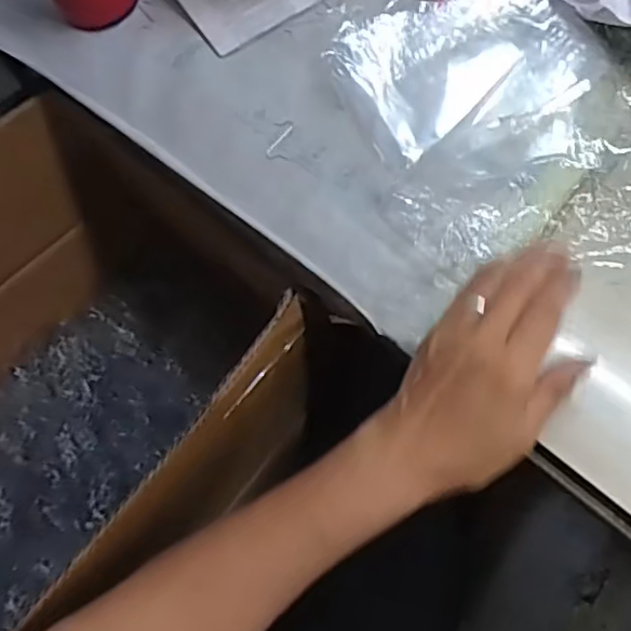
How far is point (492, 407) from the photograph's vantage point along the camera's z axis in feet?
1.066

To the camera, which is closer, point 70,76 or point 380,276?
point 380,276

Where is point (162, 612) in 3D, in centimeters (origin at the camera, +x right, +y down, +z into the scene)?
(-7.3, 14.9, 36.0)

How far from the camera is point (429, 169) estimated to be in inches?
16.92

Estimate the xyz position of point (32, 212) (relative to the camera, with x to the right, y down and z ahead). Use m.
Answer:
(-0.272, -0.107, 0.670)

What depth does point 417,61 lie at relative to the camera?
0.457 meters

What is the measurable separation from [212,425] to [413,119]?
254 mm

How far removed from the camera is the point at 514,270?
1.128ft

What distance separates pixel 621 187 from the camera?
40.5 centimetres

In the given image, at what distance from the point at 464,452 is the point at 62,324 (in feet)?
1.840

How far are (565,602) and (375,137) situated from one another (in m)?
0.843

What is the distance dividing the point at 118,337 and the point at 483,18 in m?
0.522

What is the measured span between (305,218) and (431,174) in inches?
3.72

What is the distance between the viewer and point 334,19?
0.499m

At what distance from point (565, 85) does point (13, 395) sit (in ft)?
2.134

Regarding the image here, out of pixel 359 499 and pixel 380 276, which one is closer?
pixel 359 499

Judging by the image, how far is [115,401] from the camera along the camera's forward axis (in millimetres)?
729

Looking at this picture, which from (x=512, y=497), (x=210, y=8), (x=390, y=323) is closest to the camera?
(x=390, y=323)

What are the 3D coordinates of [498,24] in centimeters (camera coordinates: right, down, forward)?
(14.2, -22.6, 45.1)

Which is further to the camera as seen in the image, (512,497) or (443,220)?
(512,497)

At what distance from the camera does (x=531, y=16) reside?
1.465 ft

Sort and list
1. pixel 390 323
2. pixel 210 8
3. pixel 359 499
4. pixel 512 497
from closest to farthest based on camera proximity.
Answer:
pixel 359 499
pixel 390 323
pixel 210 8
pixel 512 497

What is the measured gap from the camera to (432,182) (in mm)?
429
